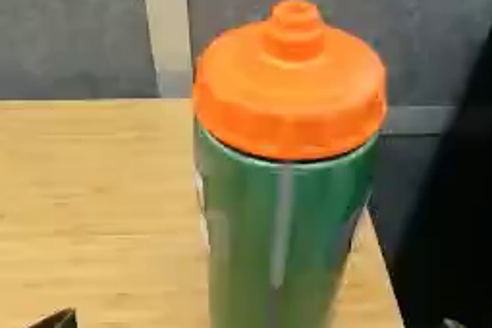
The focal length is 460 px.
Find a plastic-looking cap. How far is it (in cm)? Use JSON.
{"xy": [288, 89], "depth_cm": 14.9}
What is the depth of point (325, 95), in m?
0.150
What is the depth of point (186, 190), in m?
0.422
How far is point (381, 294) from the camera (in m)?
0.347
